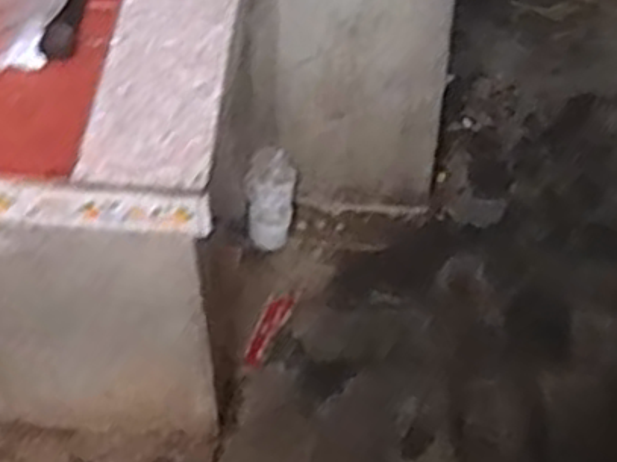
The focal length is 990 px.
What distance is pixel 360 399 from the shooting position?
1.46 metres

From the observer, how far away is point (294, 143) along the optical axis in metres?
1.56

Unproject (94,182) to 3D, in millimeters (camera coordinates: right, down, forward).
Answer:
(-214, -49, 984)

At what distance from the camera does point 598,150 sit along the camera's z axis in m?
1.76

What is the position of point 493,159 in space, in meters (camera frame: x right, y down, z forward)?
(0.316, -0.123, 1.723)

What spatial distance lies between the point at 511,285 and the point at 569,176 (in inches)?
10.34

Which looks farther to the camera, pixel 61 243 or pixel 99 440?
pixel 99 440

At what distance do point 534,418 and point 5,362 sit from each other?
75.5 centimetres

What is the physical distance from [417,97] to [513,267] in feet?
1.04

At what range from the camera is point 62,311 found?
4.008 feet

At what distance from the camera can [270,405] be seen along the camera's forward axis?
1.44 m

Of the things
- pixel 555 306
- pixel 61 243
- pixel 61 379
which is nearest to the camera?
pixel 61 243

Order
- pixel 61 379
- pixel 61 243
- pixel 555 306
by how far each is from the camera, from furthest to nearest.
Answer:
pixel 555 306 > pixel 61 379 > pixel 61 243

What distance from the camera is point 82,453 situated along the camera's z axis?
1.41 m

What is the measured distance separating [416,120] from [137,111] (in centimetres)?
62.5

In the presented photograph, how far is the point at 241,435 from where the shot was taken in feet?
4.67

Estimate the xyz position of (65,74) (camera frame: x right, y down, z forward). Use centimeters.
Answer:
(-26.4, -17.0, 106.5)

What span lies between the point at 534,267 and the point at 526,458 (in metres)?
0.32

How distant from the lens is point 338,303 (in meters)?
1.56

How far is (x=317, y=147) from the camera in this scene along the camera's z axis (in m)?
1.57

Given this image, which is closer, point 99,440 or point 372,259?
point 99,440

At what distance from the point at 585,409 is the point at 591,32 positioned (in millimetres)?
818

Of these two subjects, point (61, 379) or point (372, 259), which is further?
point (372, 259)
